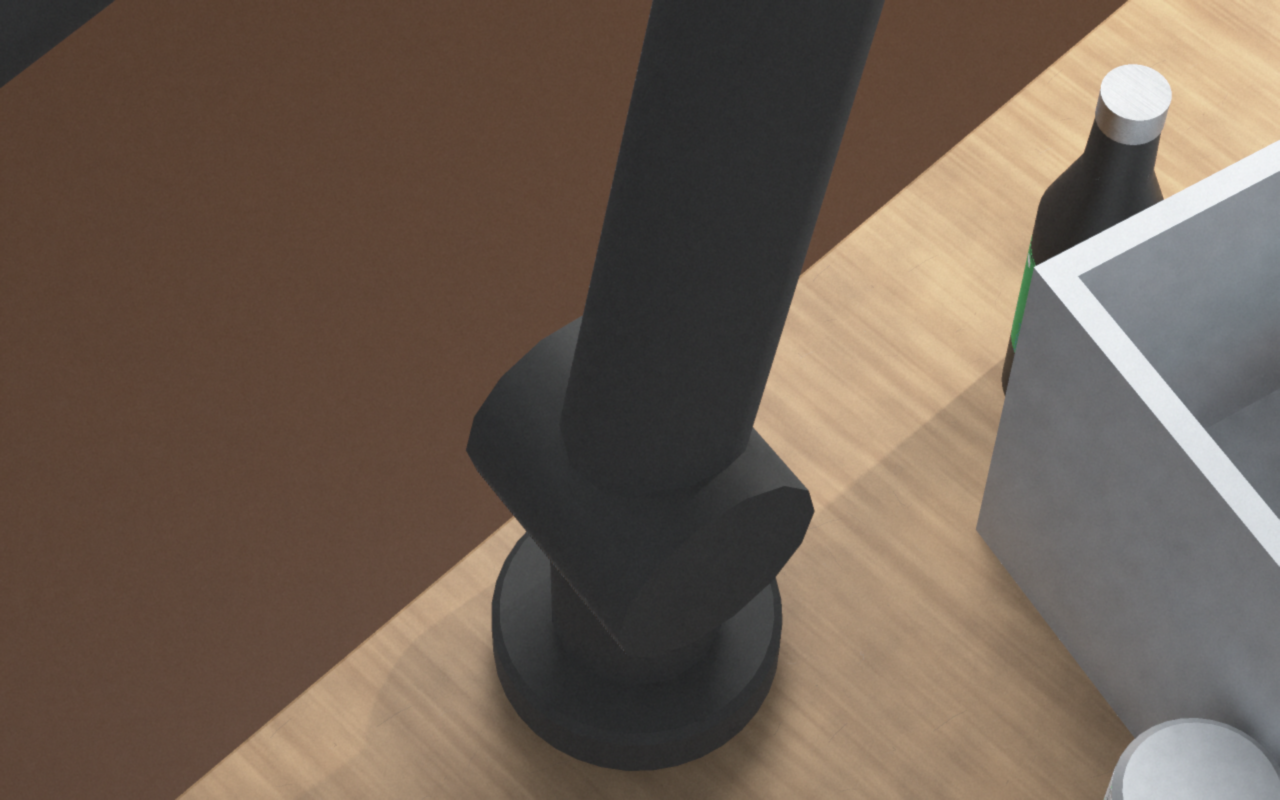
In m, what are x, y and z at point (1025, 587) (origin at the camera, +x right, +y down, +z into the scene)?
(0.181, 0.088, 1.341)

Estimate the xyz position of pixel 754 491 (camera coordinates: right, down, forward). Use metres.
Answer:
(0.046, 0.037, 1.146)

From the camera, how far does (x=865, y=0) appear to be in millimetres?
944

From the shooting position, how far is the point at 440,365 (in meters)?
2.404

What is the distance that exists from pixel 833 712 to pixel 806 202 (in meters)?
0.360

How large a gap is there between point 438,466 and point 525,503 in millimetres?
1175

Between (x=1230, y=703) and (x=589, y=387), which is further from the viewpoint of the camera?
(x=1230, y=703)

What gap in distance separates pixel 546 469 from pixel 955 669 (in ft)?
0.852

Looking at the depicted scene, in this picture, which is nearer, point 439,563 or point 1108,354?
point 1108,354

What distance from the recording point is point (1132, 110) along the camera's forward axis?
120.6 centimetres

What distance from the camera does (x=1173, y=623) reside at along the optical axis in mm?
1213

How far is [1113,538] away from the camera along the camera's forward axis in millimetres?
1228

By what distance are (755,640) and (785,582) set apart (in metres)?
0.062

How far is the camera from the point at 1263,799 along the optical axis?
3.842 ft

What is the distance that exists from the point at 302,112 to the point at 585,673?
134.6 centimetres

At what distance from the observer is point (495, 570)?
1.349 meters

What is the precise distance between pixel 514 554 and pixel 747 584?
148 mm

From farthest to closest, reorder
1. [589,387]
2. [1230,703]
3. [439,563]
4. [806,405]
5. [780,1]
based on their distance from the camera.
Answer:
[439,563]
[806,405]
[1230,703]
[589,387]
[780,1]

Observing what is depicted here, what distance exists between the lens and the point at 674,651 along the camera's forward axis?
4.127ft

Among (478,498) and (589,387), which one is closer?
(589,387)

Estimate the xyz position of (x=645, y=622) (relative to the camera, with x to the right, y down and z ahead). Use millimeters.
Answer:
(2, 91, 1168)

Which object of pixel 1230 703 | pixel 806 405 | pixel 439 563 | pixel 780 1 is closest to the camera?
pixel 780 1

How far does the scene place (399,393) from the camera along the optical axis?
2.389 meters
